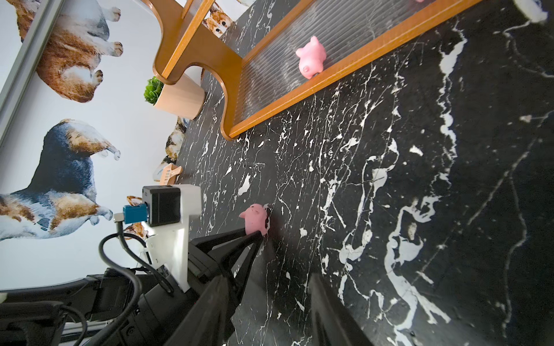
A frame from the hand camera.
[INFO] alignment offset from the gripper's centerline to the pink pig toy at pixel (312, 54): Right by 2.1 in, then up by 4.2 in
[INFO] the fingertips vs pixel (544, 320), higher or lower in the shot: Higher
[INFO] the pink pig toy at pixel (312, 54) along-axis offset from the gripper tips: 8.5 in
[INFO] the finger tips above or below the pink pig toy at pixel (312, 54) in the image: Below
